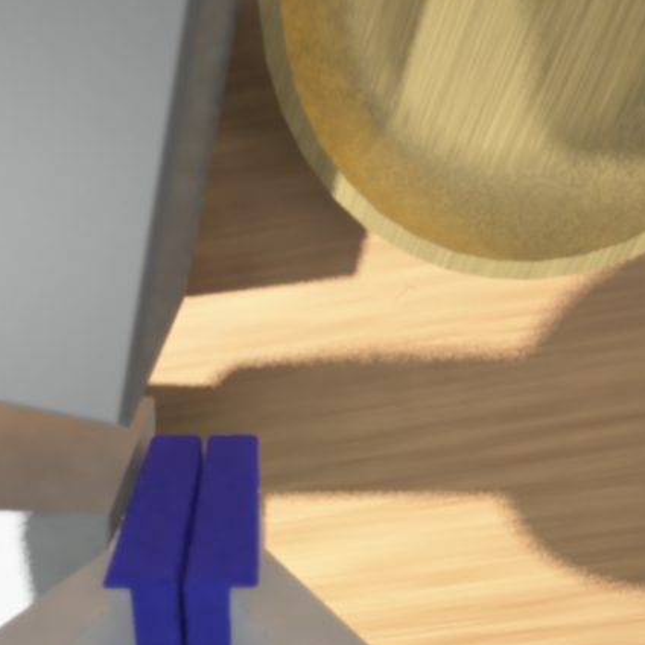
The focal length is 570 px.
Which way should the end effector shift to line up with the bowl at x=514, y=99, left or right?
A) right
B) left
A
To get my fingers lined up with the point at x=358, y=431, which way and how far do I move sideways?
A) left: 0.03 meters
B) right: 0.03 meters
B
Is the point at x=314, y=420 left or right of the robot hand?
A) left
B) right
B
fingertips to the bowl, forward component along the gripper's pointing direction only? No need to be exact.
0.01 meters
